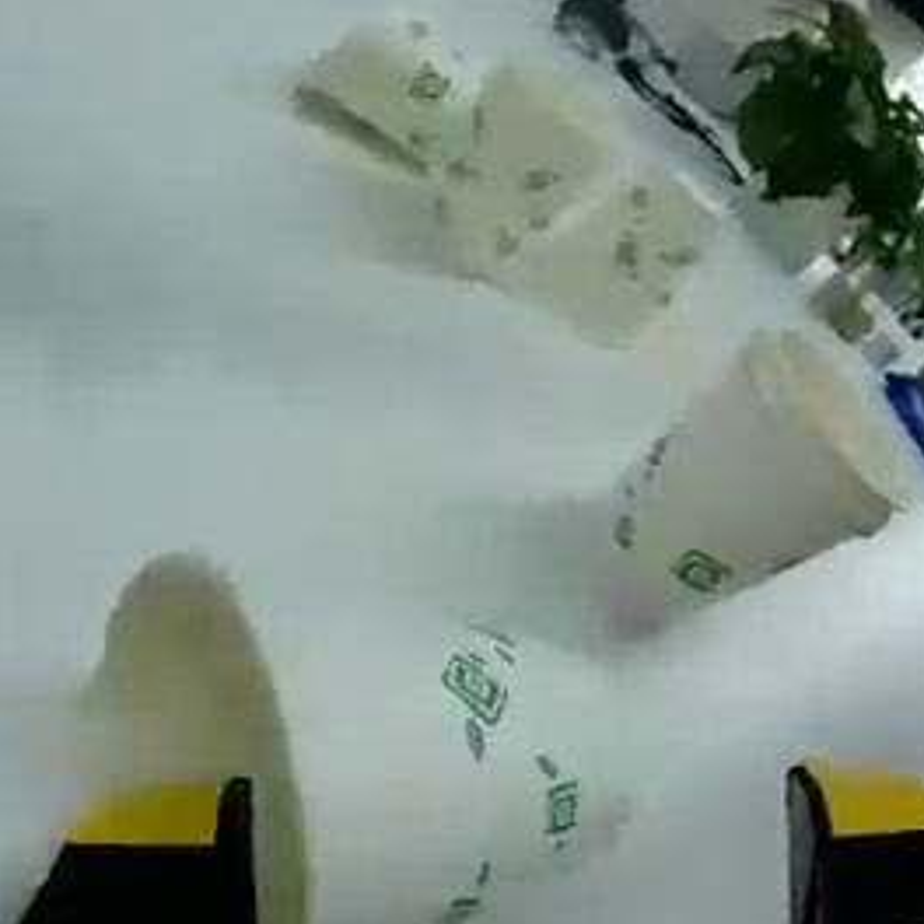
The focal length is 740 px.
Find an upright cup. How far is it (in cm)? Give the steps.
Pixel: (743, 491)
Edge pixels: (707, 390), (786, 566)
Size in the image = sqrt((786 - 707)**2 + (566 - 390)**2) = 193 px
Actual size ~ 5.9 cm
Distance = focal length * actual size / size in the image = 740 * 5.9 / 193 = 22.6 cm
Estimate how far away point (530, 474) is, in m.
0.26
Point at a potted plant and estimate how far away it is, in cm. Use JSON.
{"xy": [848, 141], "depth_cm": 75.5}
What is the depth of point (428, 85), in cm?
31.7
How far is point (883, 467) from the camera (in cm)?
21.5
